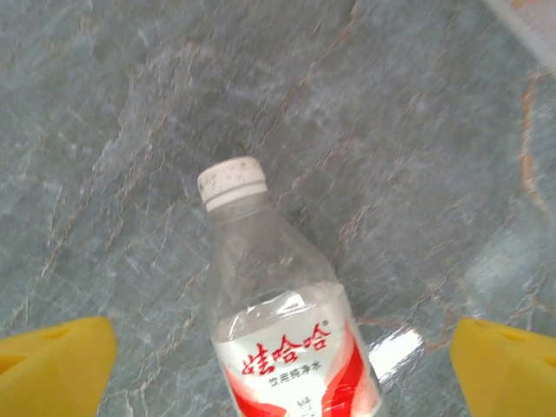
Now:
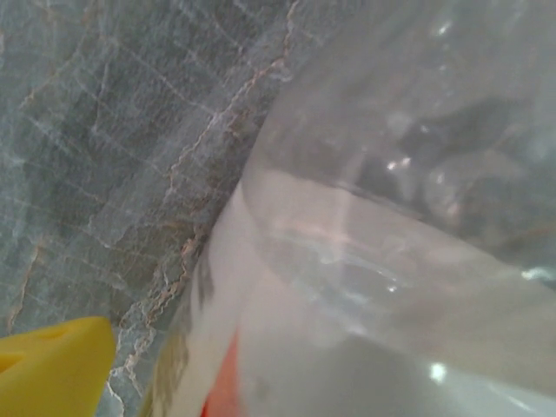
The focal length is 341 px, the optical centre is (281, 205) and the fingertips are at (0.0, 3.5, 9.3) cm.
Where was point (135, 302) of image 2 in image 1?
[153, 351]
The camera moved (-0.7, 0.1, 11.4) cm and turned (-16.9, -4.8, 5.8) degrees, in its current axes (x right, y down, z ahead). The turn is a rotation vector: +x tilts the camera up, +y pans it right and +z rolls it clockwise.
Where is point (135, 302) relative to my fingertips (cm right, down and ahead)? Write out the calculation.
Match in image 1: (153, 351)
Lens distortion: small
Without the rotation = (153, 351) rotated by (16.9, 4.8, -5.8) degrees = (202, 250)
Shift in x = 202 − 135 = 67 px
Pixels from centre = 202 − 281 = -79 px
Depth = (focal length × move right − pixels from centre × move ahead) / shift = (341 × (-0.7) − (-79) × 11.4) / 67 = (-238.7 − (-900.6)) / 67 = 661.9 / 67 = 9.9 cm
Right of the camera = (x − centre x) × depth / focal length = (135 − 281) × 9.9 / 341 = -4.2 cm
Down from the camera = (y − centre y) × depth / focal length = (302 − 205) × 9.9 / 341 = 2.8 cm
From the fingertips = (right, down, depth) − fingertips = (-4.2, 2.8, 9.9) − (0.0, 3.5, 9.3) = (-4.2, -0.7, 0.6) cm
Is that point where the fingertips would close? maybe
